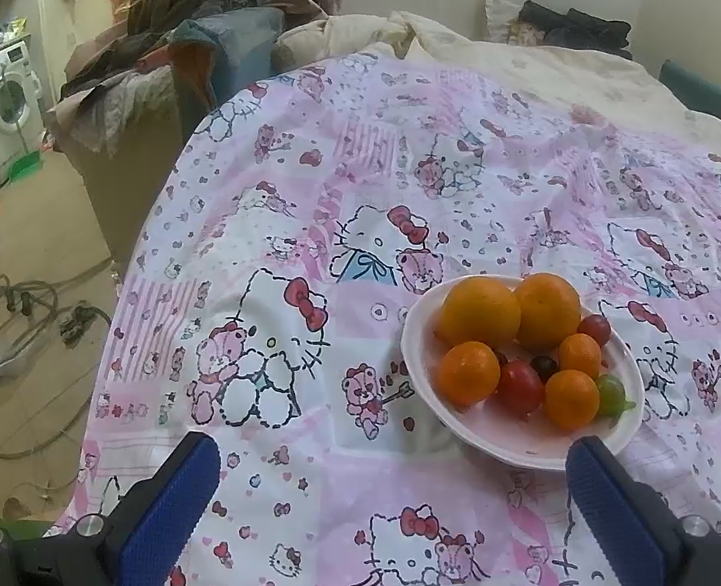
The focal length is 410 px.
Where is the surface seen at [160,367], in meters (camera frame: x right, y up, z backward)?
(-0.155, -0.055, -0.288)

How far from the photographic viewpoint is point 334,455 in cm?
23.5

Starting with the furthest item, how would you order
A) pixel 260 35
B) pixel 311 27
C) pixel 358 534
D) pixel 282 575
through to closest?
pixel 311 27 → pixel 260 35 → pixel 358 534 → pixel 282 575

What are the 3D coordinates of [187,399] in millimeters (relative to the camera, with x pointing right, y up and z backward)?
(-117, -69, -252)

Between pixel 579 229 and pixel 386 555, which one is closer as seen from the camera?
pixel 386 555

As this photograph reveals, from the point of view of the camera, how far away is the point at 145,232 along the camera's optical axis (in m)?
0.358

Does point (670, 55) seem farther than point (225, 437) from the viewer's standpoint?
Yes

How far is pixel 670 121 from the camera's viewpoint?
832 mm

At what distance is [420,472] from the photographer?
0.783 ft

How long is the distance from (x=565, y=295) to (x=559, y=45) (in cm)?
139.4

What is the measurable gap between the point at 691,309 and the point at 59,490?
1.120 meters

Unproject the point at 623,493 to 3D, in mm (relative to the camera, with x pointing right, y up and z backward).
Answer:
(57, -43, -68)

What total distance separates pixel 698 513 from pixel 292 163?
532mm

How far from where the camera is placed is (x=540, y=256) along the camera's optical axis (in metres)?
0.405

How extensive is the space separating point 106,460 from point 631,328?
0.455 metres

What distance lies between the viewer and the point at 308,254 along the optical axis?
1.163 feet

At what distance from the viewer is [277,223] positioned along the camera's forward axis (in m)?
0.385

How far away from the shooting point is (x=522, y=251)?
1.278 ft

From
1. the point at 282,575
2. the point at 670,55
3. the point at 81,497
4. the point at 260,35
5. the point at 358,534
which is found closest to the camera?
the point at 282,575

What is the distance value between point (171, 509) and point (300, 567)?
142 millimetres

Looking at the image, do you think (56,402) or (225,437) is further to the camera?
(56,402)

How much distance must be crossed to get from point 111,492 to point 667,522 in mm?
300

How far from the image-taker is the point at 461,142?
54.8 cm
